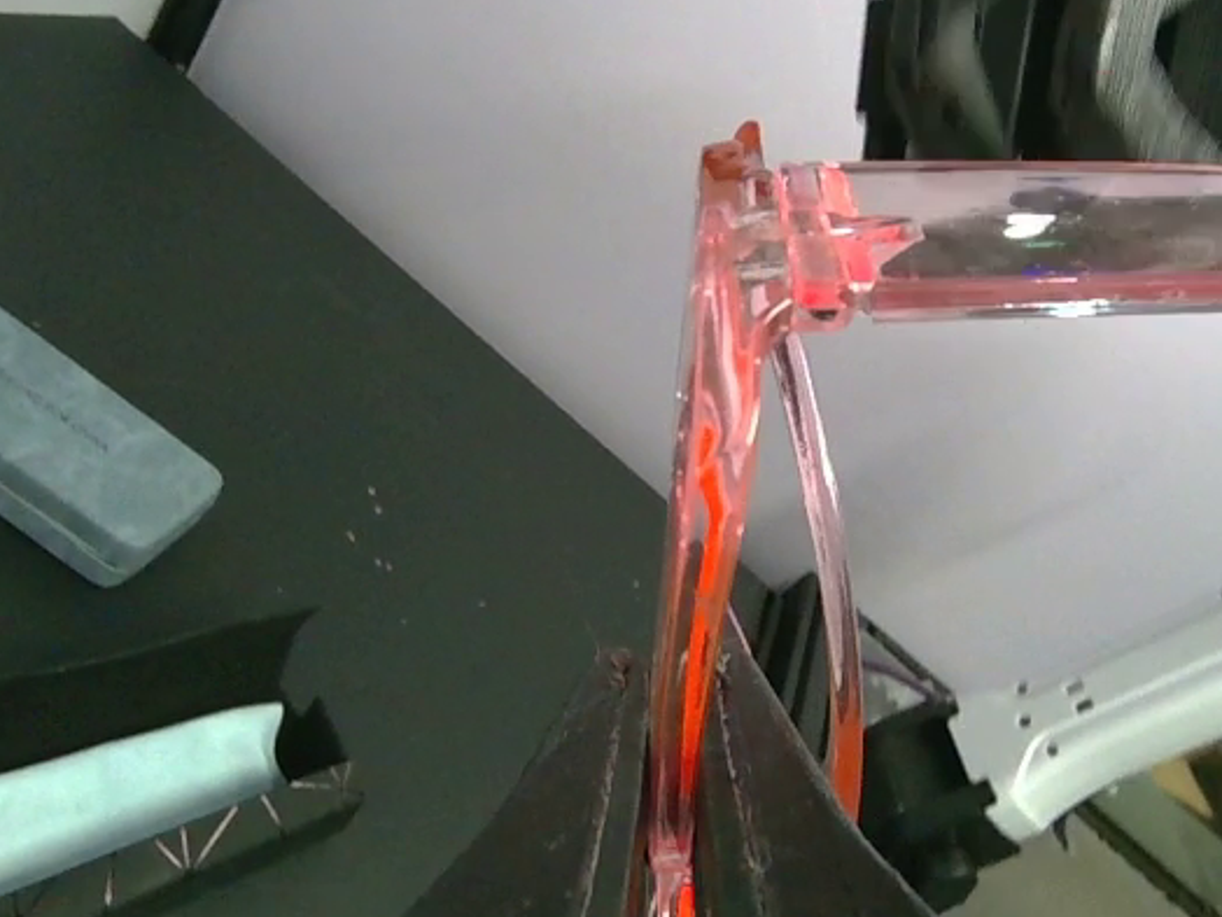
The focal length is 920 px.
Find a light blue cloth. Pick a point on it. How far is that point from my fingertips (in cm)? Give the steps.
Where the fingertips would meet: at (675, 697), depth: about 9.6 cm
Light blue cloth: at (1, 834), depth: about 30.1 cm
Forward = object depth - fingertip depth = 30.1 - 9.6 = 20.5 cm
Right of the fingertips: about -22.3 cm
Down from the fingertips: about 11.7 cm
Total distance = sqrt(forward^2 + right^2 + down^2) = sqrt(20.5^2 + (-22.3)^2 + 11.7^2) = 32.5 cm
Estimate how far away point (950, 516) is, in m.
0.759
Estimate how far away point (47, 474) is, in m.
0.389
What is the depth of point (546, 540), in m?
0.625
